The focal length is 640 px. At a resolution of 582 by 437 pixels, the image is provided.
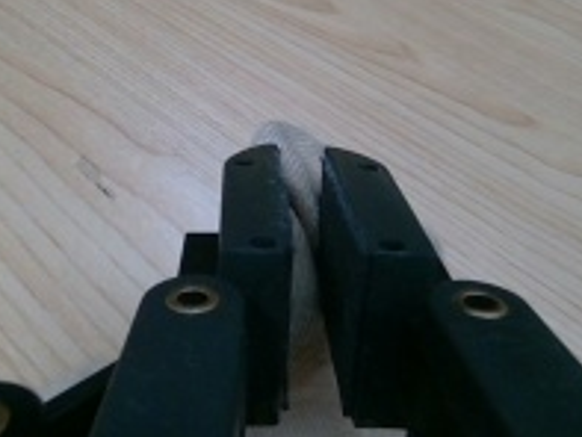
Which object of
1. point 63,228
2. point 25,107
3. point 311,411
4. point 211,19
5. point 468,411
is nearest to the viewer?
point 468,411

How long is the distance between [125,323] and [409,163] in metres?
0.10

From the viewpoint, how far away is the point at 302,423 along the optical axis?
0.16 metres

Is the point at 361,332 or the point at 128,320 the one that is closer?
the point at 361,332

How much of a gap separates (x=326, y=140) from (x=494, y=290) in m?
0.14

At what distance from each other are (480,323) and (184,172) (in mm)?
144

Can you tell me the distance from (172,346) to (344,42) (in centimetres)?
19.3

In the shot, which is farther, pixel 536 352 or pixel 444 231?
pixel 444 231

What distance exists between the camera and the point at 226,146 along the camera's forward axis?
0.682 ft

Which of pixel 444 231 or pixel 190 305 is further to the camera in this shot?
pixel 444 231

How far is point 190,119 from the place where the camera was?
0.696 feet

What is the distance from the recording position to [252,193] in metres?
0.09

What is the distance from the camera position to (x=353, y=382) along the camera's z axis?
0.08 meters

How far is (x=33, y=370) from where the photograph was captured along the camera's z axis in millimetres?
165

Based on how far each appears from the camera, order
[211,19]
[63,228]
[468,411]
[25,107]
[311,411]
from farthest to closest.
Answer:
[211,19], [25,107], [63,228], [311,411], [468,411]

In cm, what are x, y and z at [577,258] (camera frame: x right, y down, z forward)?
(8.6, 1.2, 20.0)

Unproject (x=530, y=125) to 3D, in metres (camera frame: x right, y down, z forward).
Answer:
(0.082, -0.032, 0.226)

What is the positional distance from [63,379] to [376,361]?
111 mm

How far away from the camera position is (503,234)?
0.20 meters

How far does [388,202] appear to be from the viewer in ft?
0.29

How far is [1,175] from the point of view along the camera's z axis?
194 millimetres

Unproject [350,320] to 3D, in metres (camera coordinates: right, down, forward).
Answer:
(0.007, 0.013, 0.084)
